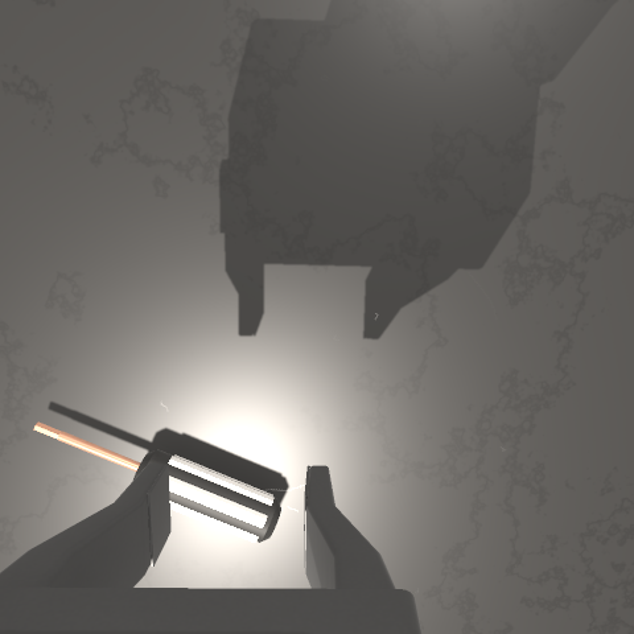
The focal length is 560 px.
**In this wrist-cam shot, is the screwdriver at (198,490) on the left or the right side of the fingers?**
Left.

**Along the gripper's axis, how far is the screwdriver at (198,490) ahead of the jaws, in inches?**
Approx. 2.2in.

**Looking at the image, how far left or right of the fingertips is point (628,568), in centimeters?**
Right: 16.1cm.

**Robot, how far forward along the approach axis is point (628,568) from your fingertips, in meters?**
Approx. 0.072m.

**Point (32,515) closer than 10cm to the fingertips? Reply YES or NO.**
NO.

